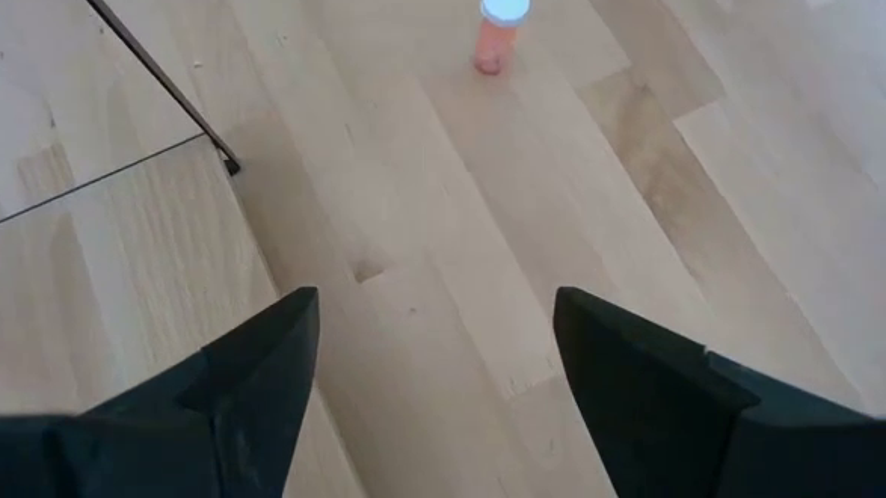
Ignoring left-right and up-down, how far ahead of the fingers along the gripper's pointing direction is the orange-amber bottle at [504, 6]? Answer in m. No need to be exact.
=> about 0.21 meters
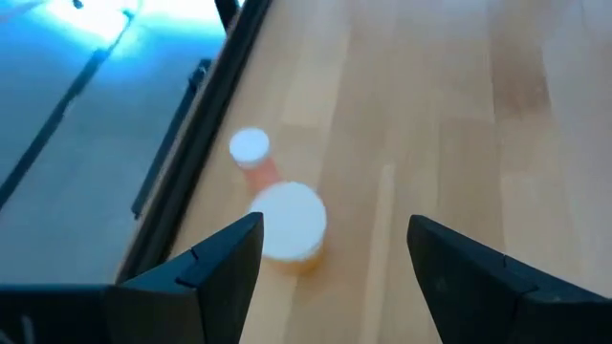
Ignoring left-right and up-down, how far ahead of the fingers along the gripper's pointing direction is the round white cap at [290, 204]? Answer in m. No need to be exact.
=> about 0.06 meters
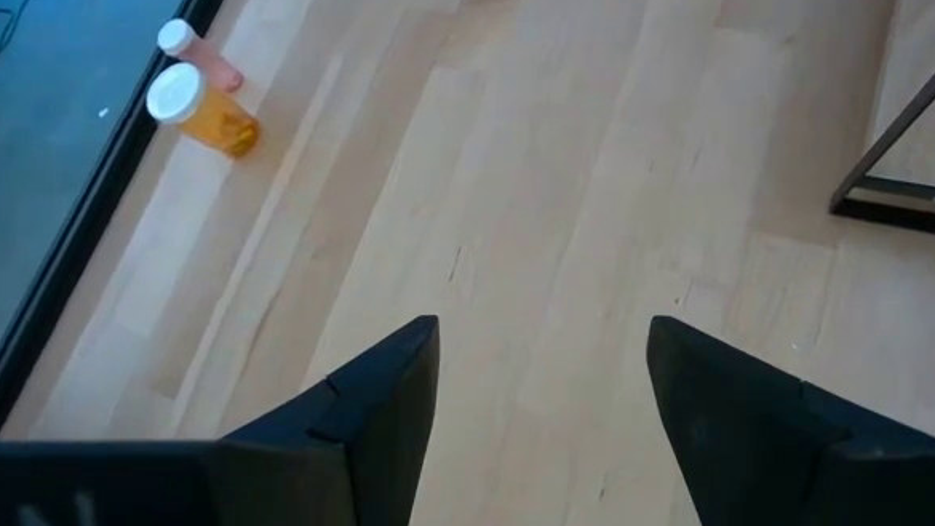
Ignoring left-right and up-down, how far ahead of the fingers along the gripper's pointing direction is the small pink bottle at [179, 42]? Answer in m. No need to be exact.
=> about 0.32 meters
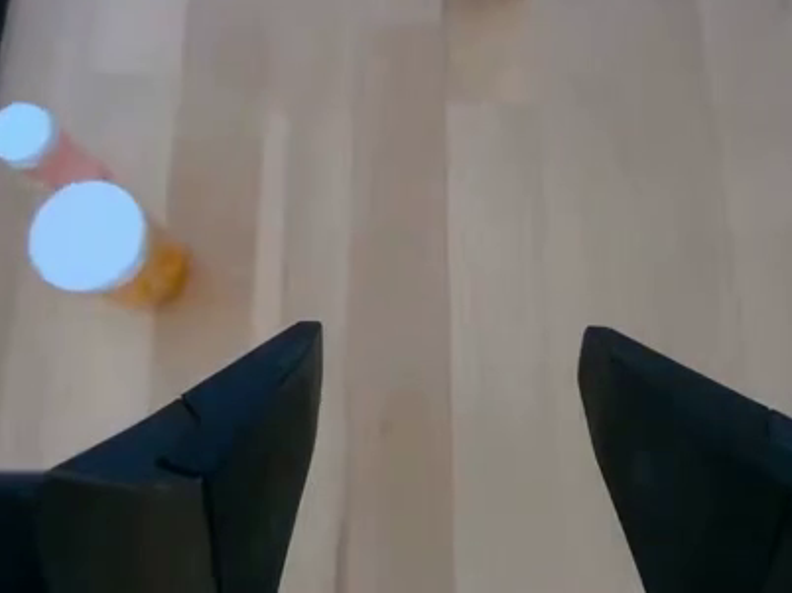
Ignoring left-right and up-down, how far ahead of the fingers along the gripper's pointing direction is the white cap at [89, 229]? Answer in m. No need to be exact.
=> about 0.14 meters
